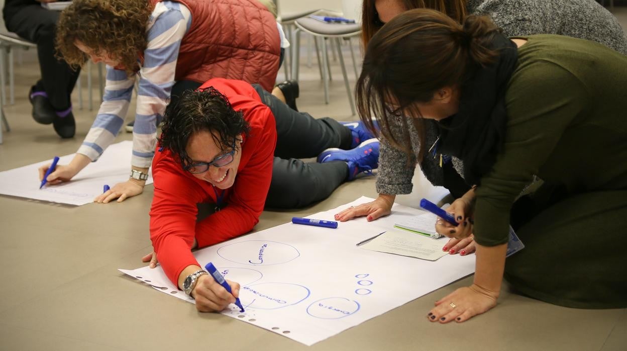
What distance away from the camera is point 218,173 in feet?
4.67

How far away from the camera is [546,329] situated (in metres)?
1.12

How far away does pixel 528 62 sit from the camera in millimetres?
1077

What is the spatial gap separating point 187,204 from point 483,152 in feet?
2.44

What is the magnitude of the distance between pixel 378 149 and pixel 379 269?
0.90 metres

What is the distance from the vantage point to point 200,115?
4.57 feet

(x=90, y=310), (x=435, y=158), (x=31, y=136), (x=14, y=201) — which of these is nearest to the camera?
(x=90, y=310)

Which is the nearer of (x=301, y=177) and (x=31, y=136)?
(x=301, y=177)

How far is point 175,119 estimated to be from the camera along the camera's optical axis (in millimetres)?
1410

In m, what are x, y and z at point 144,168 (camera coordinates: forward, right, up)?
(2.08, -0.57, 0.02)

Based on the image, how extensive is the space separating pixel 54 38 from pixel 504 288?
2409 mm

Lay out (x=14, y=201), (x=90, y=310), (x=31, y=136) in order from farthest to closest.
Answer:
(x=31, y=136) > (x=14, y=201) > (x=90, y=310)

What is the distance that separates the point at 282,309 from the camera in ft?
3.99

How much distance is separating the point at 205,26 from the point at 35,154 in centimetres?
105

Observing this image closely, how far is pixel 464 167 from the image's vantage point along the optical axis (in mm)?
1158

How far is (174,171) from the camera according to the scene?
59.6 inches

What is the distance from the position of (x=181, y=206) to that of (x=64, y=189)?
0.85 metres

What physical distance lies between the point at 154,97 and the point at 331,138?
0.66 metres

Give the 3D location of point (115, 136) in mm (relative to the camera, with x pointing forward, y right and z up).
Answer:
(2266, -723, 142)

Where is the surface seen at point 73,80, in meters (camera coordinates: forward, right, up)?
(2.97, -1.15, 0.46)

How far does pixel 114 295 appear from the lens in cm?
134

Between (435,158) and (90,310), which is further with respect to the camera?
(435,158)
